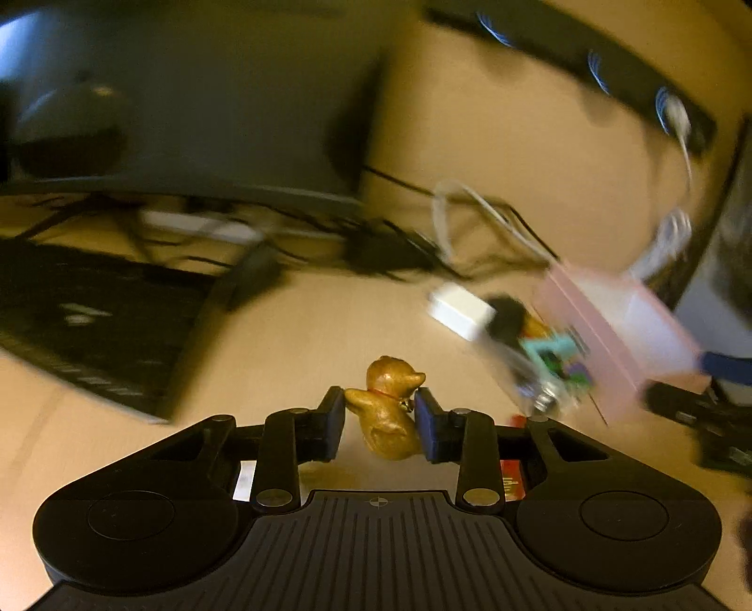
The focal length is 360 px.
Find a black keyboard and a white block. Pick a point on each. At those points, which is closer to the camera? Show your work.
Black keyboard: at (94, 329), depth ≈ 19.7 cm
White block: at (463, 309), depth ≈ 34.2 cm
Depths: 19.7 < 34.2
Closer: black keyboard
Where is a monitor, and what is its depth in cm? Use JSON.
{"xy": [187, 94], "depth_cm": 23.4}
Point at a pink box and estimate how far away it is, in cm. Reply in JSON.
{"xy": [606, 339], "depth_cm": 29.8}
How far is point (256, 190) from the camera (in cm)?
28.6
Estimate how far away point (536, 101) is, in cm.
35.2
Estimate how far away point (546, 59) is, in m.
0.32
